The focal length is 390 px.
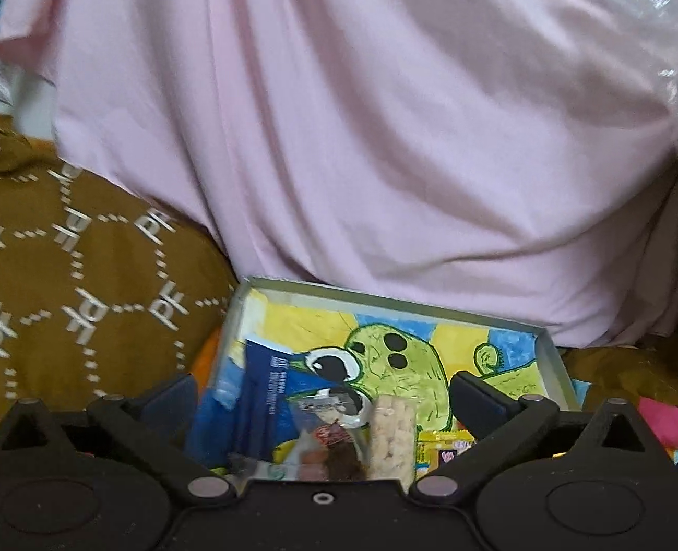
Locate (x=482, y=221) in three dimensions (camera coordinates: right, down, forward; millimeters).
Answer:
(144, -54, 372)

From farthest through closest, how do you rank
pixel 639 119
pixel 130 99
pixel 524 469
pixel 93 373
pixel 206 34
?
pixel 639 119 > pixel 130 99 > pixel 206 34 > pixel 93 373 > pixel 524 469

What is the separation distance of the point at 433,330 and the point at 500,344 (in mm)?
83

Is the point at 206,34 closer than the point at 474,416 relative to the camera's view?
No

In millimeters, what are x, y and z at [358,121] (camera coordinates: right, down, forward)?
(19, -145, 348)

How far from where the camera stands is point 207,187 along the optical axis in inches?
13.35

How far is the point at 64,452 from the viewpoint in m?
0.058

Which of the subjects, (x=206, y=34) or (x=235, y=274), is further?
(x=235, y=274)

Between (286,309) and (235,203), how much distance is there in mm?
116

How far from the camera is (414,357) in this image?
38.1cm

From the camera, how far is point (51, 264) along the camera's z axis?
22.6cm

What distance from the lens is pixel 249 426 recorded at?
27.8 centimetres

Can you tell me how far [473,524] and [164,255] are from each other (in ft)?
0.951

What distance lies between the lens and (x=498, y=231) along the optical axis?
14.75 inches

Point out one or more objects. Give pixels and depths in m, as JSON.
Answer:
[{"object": "yellow packet", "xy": [443, 448], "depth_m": 0.290}, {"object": "tray", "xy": [387, 297], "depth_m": 0.394}, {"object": "dark blue packet", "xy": [266, 390], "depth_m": 0.308}, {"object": "pale biscuit pack", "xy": [392, 438], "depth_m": 0.279}]

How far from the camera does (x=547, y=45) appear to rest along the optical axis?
0.306 m

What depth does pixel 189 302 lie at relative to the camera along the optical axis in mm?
293

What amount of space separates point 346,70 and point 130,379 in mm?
316
